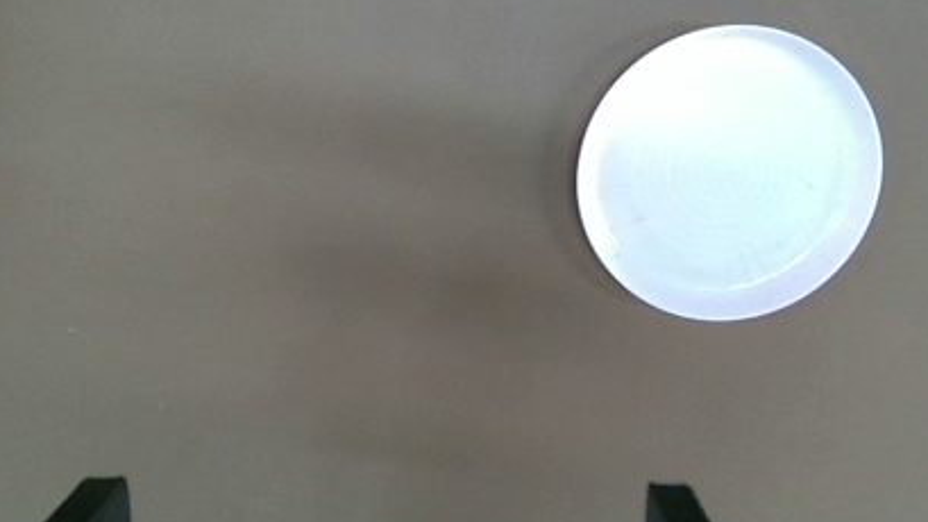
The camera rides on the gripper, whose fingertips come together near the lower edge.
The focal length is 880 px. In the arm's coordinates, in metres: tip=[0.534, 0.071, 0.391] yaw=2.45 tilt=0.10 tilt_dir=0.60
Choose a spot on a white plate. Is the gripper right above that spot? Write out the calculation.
White plate: at (729, 175)
Spot straight below the gripper: (448, 147)
Offset right in the picture: about 0.174 m
Offset up in the picture: about -0.018 m
Picture right, in the arm's axes = (cos(yaw), sin(yaw)) = (cos(2.45), sin(2.45)) = (-0.770, 0.638)
Picture up, in the arm's axes = (-sin(yaw), cos(yaw)) = (-0.638, -0.770)
Move = offset right * picture right + offset up * picture up = 0.174 * (-0.770, 0.638) + (-0.018) * (-0.638, -0.770) = (-0.122, 0.125) m
Target = tip + move = (0.534, 0.071) + (-0.122, 0.125) = (0.412, 0.196) m
Length of the move = sqrt((-0.122)^2 + 0.125^2) = 0.175 m
Lined up (within 0.02 m)? 0.175 >= 0.02, so no
